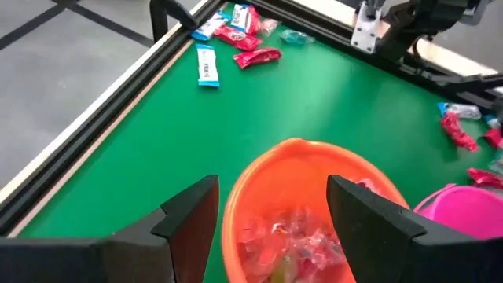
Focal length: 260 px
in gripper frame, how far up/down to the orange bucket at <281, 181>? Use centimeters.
6.9 centimeters down.
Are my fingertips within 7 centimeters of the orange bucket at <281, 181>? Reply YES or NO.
NO.
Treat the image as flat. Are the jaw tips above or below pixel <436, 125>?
Below.
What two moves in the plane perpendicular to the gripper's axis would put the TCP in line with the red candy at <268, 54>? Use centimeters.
1.7 centimeters to the right / 5.0 centimeters up.
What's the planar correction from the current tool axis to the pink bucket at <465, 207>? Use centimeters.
23.5 centimeters to the right / 11.4 centimeters down.
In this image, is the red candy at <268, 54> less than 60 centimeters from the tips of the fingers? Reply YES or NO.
YES.
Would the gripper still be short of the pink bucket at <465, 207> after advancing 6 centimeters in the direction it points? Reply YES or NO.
YES.
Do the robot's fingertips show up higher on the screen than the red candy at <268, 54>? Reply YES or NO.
NO.
